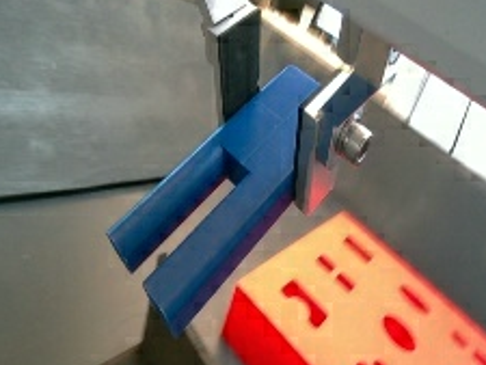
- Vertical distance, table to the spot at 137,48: 10.3 cm.
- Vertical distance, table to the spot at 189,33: 12.5 cm.
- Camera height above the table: 21.4 cm.
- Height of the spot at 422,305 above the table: 3.7 cm.
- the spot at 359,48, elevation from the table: 21.0 cm.
